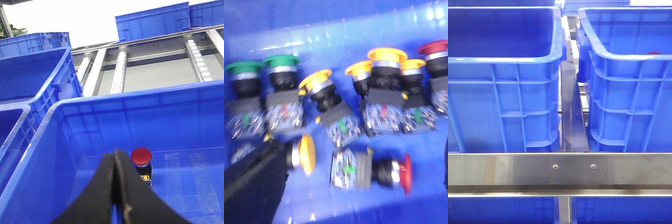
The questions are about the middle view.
**Question:** What's the depth to pixel (405, 135)?
**Answer:** about 292 millimeters

**Question:** Checking: how far is the yellow button @ (303, 154) from my camera right now?
**Answer:** about 266 millimeters

**Question:** Would you say the blue crate @ (350, 6) sits under 200 millimeters away from the camera? Write 1 for yes and 0 for no.
**Answer:** 0

**Question:** Please verify whether the lens is less than 120 millimeters from the red button @ (376, 170). Write 1 for yes and 0 for no.
**Answer:** 0

**Question:** What's the distance to pixel (397, 41) from the camera position?
**Answer:** about 306 millimeters

